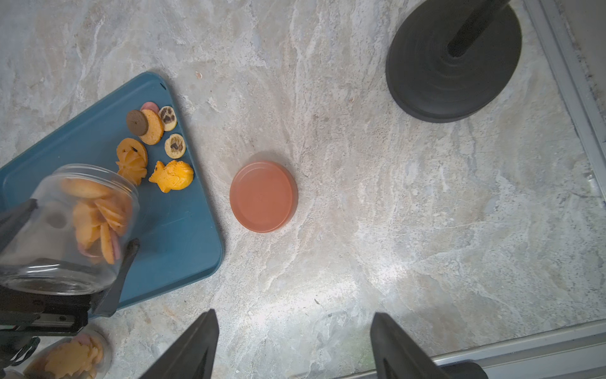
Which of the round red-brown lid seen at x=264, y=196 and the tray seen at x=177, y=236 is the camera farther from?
The more distant is the tray.
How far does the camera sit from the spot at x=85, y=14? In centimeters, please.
The camera is 32 cm from the spot at x=85, y=14.
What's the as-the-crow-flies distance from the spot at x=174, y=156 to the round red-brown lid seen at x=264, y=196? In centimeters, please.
Around 14 cm.
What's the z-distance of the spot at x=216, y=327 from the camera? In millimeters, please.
The camera is 96 mm from the spot at x=216, y=327.
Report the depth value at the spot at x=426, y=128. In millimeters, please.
230 mm, roughly.
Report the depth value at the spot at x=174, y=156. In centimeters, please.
The depth is 29 cm.
